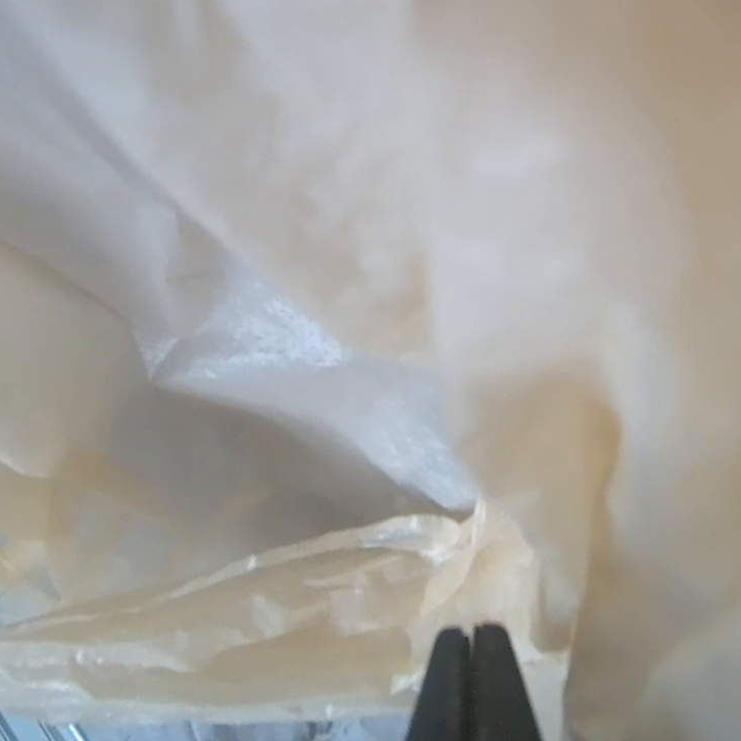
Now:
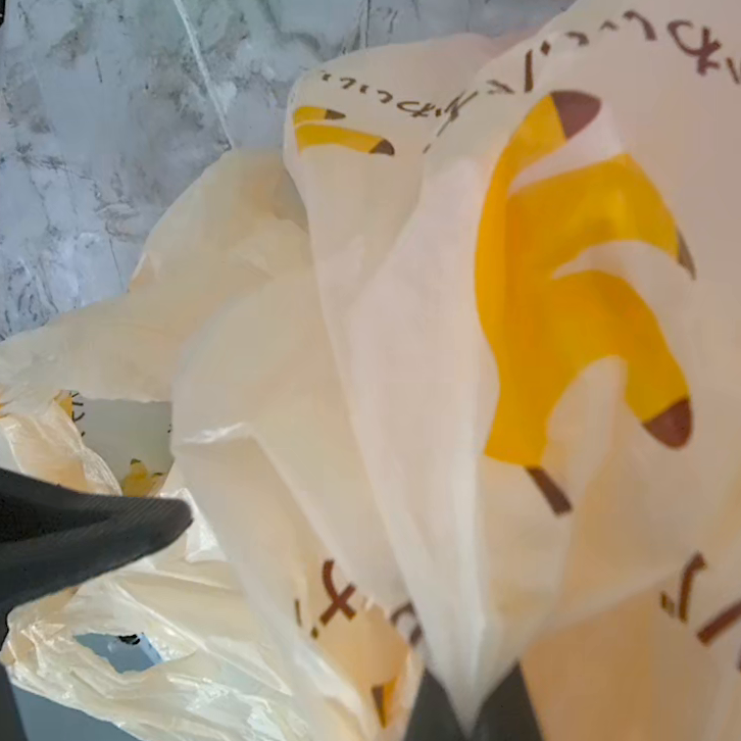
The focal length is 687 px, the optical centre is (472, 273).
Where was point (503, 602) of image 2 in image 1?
moved
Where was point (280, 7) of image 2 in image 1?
out of view
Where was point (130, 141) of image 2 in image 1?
out of view
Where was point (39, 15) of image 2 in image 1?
out of view
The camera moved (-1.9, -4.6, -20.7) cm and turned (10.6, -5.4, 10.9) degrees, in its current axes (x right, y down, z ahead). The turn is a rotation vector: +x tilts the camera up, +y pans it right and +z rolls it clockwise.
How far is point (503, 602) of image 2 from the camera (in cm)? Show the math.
In image 1: it moved, so can't triangulate
Depth ≈ 8.3 cm
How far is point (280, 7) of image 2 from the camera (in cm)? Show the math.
In image 1: out of view, so can't triangulate
Depth ≈ 38.2 cm
